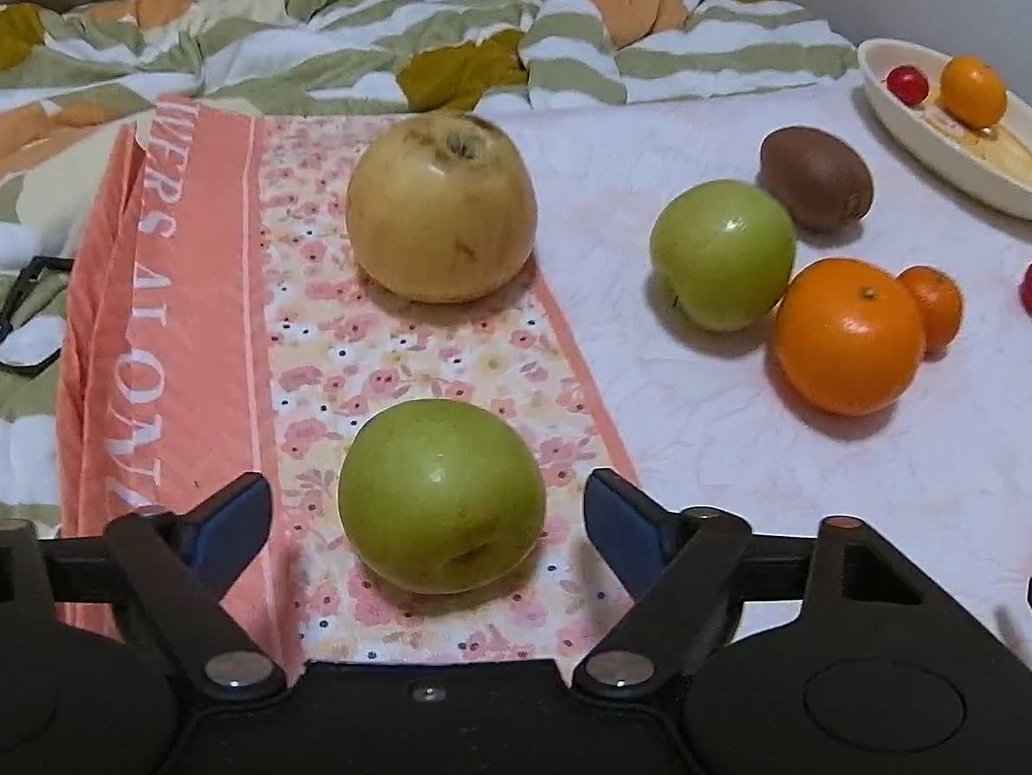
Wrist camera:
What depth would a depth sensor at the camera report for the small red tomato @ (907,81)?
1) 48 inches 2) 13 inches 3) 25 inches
2
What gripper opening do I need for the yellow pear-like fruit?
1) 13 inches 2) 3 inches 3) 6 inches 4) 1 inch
2
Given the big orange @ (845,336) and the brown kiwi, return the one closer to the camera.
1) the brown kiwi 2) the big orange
2
